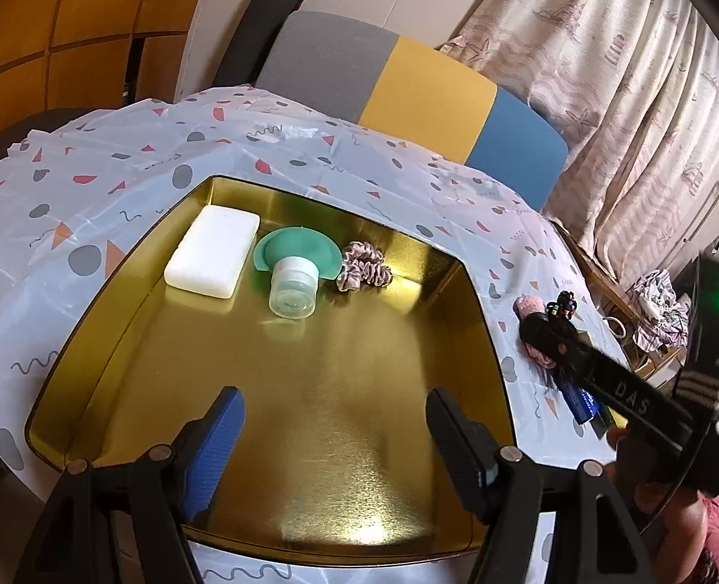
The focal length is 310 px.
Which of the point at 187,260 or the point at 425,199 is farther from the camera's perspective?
the point at 425,199

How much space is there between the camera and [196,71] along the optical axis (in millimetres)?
1008

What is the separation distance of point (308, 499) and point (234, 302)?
156 millimetres

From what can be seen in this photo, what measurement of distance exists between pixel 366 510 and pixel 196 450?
14.3cm

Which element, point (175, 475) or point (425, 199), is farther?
point (425, 199)

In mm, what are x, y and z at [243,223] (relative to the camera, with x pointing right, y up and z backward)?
(-106, 64, -267)

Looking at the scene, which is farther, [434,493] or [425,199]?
[425,199]

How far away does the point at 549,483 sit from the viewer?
0.062 meters

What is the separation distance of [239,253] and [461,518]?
280 millimetres

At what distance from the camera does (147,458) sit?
60mm

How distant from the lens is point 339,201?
0.401m

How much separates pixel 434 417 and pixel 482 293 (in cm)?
33.1

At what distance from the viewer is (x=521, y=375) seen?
1.093 ft

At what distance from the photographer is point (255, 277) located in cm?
25.8

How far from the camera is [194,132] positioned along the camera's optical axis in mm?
413

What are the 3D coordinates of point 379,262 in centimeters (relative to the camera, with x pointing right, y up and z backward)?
(2.0, 2.9, -31.1)

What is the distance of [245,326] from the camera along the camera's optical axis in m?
0.221

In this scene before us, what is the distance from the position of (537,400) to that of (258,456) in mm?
323

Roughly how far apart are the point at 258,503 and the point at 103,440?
101 mm

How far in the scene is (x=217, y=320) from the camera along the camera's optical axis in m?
0.214

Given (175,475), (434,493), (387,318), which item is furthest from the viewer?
(387,318)

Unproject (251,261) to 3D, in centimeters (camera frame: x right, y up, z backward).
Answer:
(-9.7, 2.9, -26.8)

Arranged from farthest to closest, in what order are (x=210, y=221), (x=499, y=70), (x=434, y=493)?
1. (x=499, y=70)
2. (x=210, y=221)
3. (x=434, y=493)
